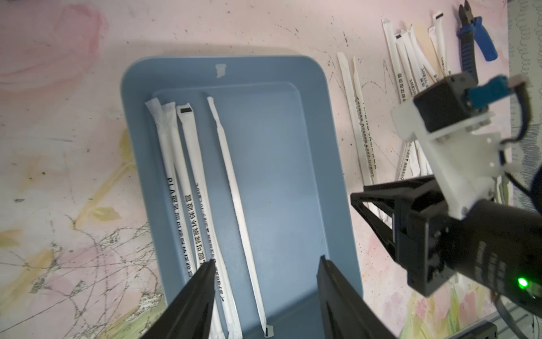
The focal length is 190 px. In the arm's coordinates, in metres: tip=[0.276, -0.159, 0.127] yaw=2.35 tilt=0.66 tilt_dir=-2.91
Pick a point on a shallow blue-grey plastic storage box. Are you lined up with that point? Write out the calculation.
Shallow blue-grey plastic storage box: at (270, 93)
Spot straight below the gripper: (228, 227)
Error right in the image ≈ 0.045 m
Error up in the image ≈ 0.138 m
Image right, in the arm's axes = (cos(yaw), sin(yaw)) = (cos(2.35), sin(2.35)) = (-0.703, 0.711)
Image up, in the arm's axes = (-sin(yaw), cos(yaw)) = (-0.711, -0.703)
Move = error right * image right + error up * image up = 0.045 * (-0.703, 0.711) + 0.138 * (-0.711, -0.703) = (-0.130, -0.065) m
Target = tip + move = (0.276, -0.159) + (-0.130, -0.065) = (0.146, -0.224) m
Distance to move = sqrt((-0.130)^2 + (-0.065)^2) = 0.145 m
Lined up (within 0.02 m)? 0.145 >= 0.02, so no
